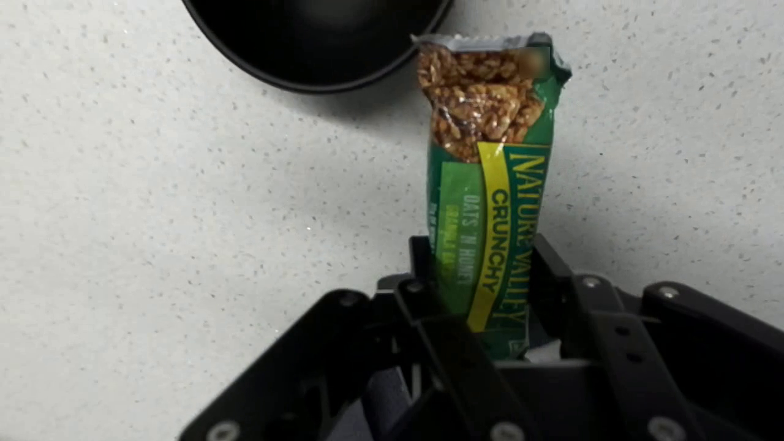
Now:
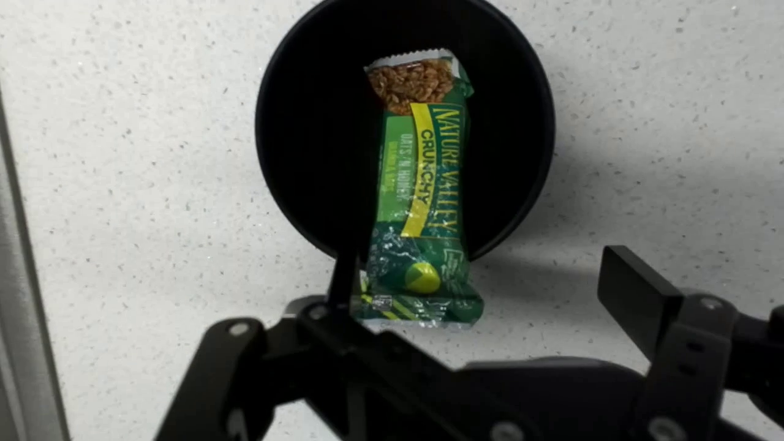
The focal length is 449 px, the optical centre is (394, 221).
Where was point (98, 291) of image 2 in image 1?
[9, 119]
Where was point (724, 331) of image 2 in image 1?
on the gripper
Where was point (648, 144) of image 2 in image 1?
[592, 42]
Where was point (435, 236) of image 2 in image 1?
moved
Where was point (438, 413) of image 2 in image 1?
on the gripper
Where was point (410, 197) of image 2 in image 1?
moved
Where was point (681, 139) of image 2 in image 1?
[624, 42]
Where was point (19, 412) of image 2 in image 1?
out of view
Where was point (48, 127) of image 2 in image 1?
out of view
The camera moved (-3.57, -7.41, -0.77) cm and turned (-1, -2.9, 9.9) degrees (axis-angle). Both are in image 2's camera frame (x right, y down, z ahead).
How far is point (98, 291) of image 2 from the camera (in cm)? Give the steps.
Match in image 1: (9, 119)
Lens distortion: small
With the camera's turn undone = (9, 119) rotated by (1, 2.9, -9.9) degrees = (34, 178)
Parallax in y = 178 − 291 = -113 px
Pixels from centre = 178 − 221 = -43 px
Depth = (focal length × move down − pixels from centre × move ahead) / parallax = (449 × (-7.41) − (-43) × (-0.77)) / (-113) = (-3327.09 − 33.11) / (-113) = -3360.2 / (-113) = 29.7 cm
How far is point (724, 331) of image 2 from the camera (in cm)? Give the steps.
Match in image 1: it moves with the camera, so can't triangulate
Depth by eye ≈ 10.6 cm
